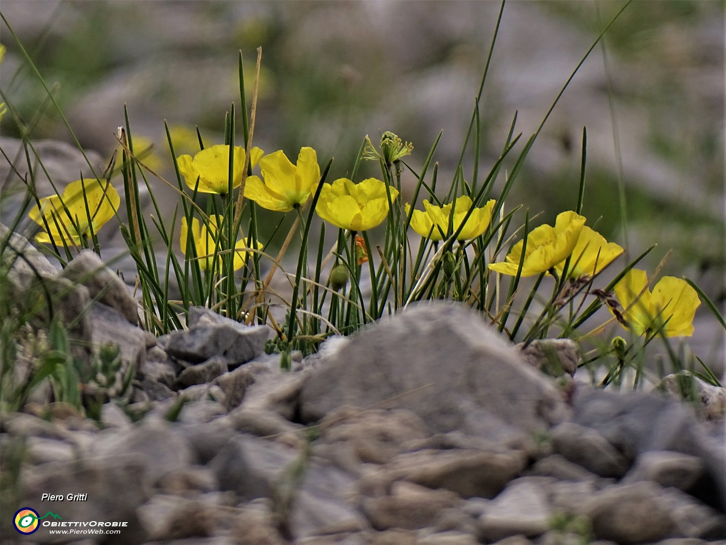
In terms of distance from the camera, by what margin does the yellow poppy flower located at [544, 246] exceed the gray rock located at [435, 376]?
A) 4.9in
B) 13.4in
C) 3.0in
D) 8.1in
C) 3.0in
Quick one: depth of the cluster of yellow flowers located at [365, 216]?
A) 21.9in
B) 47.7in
A) 21.9in
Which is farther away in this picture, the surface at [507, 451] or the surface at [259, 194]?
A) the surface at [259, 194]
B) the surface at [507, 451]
A) the surface at [259, 194]
